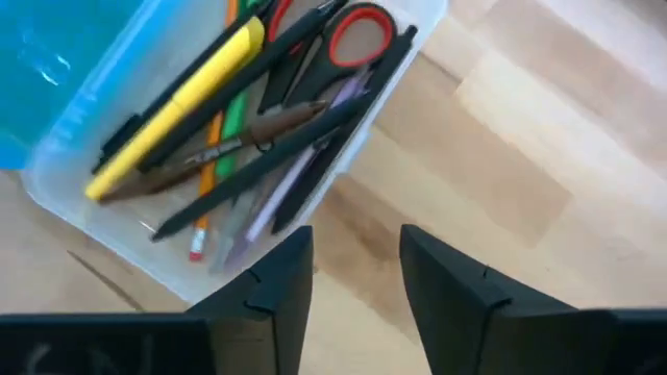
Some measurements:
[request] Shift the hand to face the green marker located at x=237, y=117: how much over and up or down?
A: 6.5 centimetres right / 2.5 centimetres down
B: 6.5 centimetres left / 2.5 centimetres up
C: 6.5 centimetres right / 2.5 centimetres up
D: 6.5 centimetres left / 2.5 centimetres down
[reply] B
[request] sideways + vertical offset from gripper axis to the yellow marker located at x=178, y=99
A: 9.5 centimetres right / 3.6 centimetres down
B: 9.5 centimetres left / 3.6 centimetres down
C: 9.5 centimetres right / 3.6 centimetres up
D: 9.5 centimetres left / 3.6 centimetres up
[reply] D
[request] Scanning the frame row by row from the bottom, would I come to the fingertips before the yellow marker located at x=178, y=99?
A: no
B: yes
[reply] B
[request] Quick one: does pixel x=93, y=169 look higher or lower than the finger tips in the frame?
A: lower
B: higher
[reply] B
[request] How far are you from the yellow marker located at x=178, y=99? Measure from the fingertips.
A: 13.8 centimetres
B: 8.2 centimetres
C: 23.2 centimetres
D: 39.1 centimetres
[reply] A
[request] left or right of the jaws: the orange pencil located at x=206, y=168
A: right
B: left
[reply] B
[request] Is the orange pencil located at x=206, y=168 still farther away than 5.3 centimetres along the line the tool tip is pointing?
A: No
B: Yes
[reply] B
